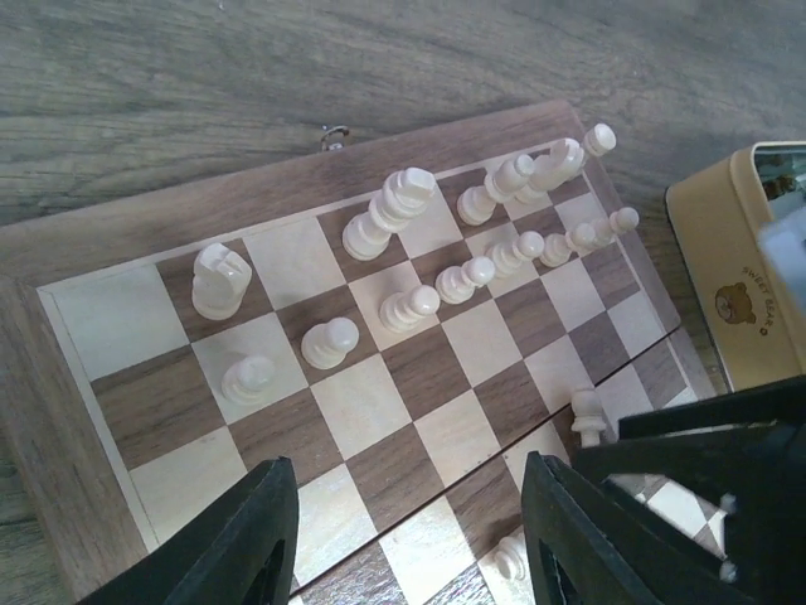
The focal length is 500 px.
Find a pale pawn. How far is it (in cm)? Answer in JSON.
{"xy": [222, 274], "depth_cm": 13.8}
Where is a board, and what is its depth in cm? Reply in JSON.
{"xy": [127, 435], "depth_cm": 15.0}
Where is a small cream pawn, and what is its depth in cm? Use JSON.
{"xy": [329, 340], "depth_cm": 16.0}
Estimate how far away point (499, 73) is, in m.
0.298
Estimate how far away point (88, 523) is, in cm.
14.0
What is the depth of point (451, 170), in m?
0.230
